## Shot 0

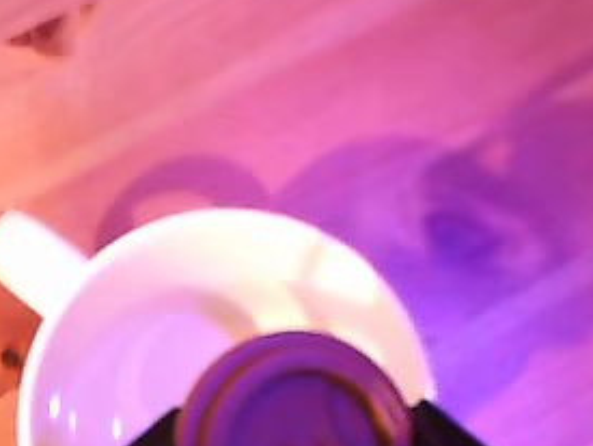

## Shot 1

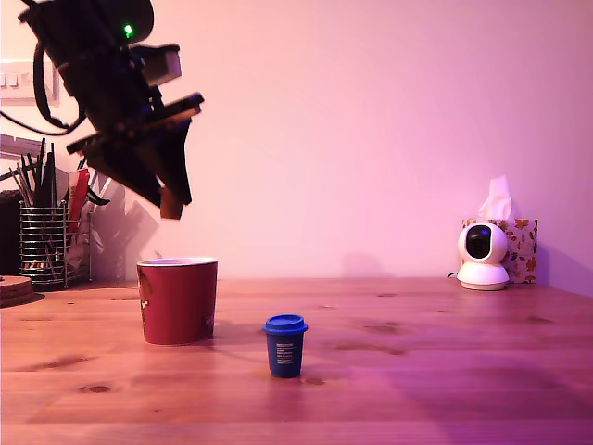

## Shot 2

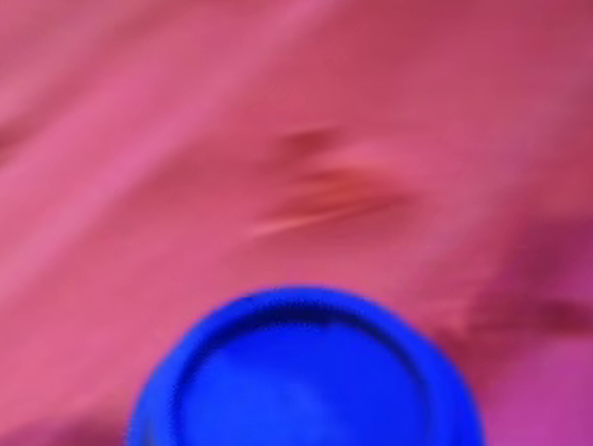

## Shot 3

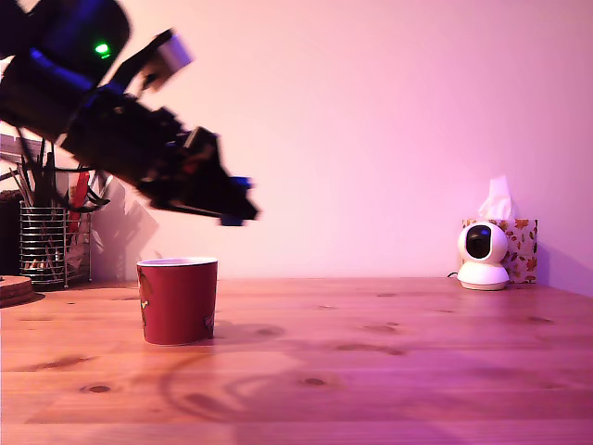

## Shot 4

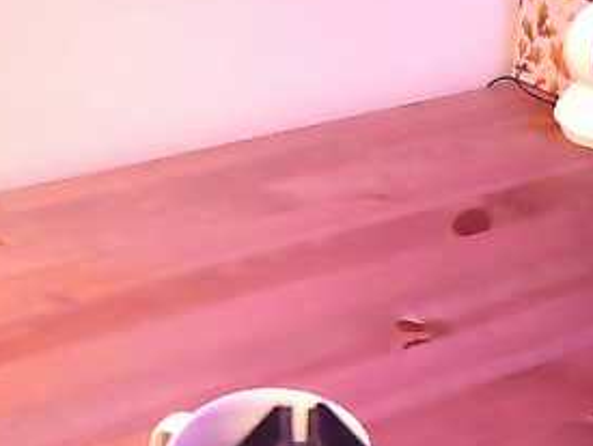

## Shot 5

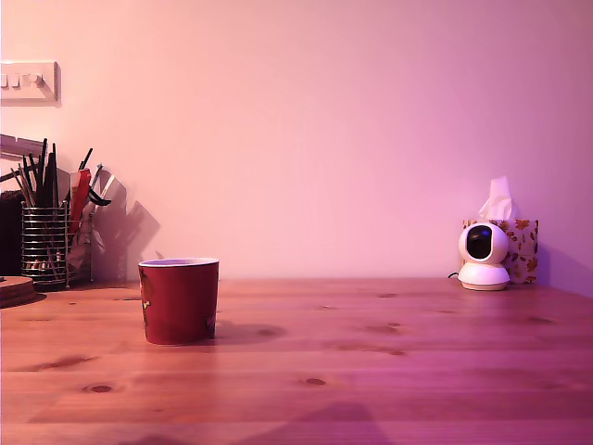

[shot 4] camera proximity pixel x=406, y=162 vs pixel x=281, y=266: pixel x=281, y=266
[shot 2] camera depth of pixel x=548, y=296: 0.304 meters
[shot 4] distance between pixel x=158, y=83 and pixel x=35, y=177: 0.125 meters
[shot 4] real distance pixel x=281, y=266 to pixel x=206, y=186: 0.133 meters
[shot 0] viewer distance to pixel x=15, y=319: 0.266 meters
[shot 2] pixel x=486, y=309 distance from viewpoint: 0.301 meters
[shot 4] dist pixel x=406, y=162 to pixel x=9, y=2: 0.329 meters
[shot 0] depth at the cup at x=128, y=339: 0.223 meters
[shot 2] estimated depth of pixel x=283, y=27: 0.395 meters
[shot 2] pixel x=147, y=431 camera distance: 0.099 meters
